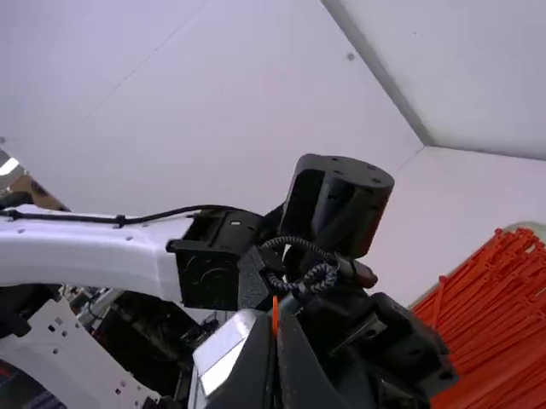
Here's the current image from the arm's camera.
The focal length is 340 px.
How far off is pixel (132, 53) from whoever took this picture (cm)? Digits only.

72.6

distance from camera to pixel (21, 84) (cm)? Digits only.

71.0

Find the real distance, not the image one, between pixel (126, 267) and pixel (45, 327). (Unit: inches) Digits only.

6.1

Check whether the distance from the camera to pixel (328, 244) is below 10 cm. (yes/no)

No

